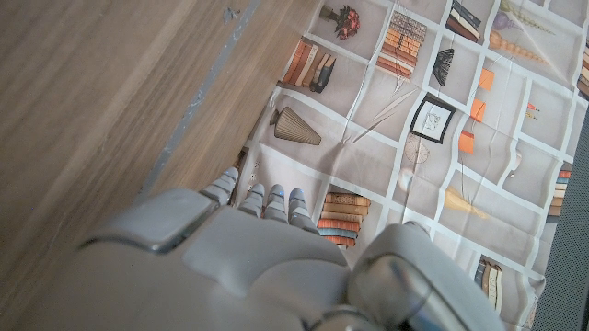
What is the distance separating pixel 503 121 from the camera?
0.585 meters

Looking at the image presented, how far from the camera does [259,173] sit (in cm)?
48.7

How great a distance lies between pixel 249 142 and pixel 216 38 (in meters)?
0.289

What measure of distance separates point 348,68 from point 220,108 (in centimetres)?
39.7

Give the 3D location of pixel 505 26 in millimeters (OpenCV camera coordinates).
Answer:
(623, -406, 614)

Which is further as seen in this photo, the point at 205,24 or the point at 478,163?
the point at 478,163

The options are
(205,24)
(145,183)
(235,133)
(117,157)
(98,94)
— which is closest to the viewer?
(98,94)

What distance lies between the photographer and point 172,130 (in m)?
0.211

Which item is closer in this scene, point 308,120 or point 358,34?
point 308,120

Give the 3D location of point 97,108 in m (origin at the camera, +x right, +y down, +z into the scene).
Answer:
(-0.127, -0.038, 0.129)

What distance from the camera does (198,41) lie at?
0.615ft

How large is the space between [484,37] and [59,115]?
2.977 ft

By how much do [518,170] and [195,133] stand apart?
0.813m

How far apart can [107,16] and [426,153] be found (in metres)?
0.622

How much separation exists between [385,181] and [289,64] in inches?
14.64

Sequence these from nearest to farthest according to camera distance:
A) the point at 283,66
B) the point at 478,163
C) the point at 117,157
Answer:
the point at 117,157 → the point at 283,66 → the point at 478,163

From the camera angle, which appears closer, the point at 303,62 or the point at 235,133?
the point at 235,133

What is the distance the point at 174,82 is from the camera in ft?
0.599

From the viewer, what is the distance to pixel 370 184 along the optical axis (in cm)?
50.8

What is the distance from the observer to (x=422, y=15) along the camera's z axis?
23.38 inches

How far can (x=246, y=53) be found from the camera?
28.8cm

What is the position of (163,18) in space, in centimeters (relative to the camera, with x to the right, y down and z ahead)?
(-9.5, -10.0, 14.4)

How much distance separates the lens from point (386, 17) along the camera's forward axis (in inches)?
22.95
